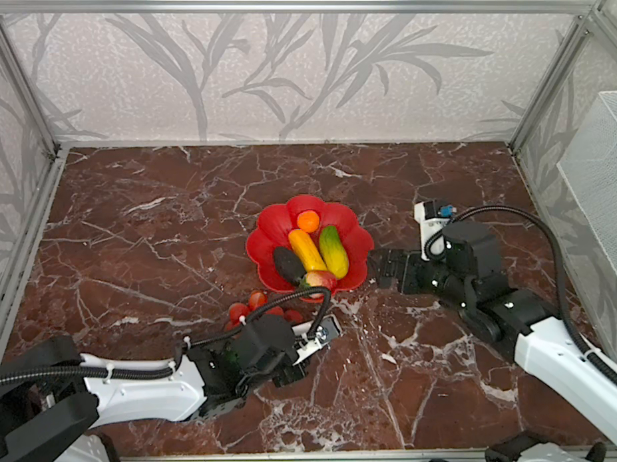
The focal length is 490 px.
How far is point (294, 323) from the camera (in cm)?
78.0
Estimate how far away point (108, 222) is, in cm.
109.3
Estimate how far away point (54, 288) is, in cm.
98.6
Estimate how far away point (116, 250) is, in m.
1.042
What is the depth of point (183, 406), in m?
0.586
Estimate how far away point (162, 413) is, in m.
0.580
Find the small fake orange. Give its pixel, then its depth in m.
(308, 221), 1.045 m
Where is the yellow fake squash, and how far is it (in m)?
(311, 258), 0.980 m
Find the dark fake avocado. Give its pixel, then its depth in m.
(288, 265), 0.969 m
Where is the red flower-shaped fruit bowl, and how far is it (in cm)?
(275, 223), 106.2 cm
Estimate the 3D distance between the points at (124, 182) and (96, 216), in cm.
10.7
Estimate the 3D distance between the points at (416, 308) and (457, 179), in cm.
38.2
